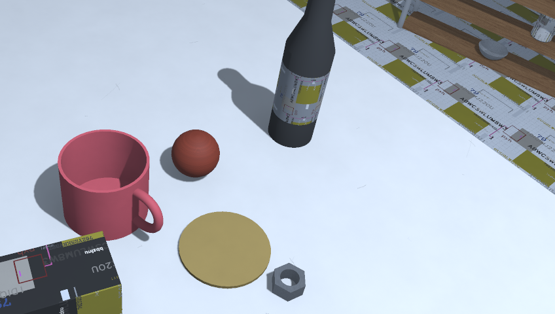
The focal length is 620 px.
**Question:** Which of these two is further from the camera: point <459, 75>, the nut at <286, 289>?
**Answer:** point <459, 75>

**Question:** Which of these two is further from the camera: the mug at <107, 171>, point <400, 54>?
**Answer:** point <400, 54>

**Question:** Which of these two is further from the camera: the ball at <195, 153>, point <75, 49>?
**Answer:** point <75, 49>

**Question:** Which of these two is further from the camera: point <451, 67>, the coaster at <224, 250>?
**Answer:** point <451, 67>

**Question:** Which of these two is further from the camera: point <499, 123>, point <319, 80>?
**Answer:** point <499, 123>

